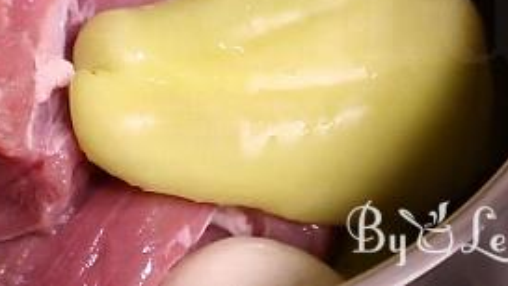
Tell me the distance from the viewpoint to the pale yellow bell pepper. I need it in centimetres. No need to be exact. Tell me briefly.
Maybe 55 centimeters.
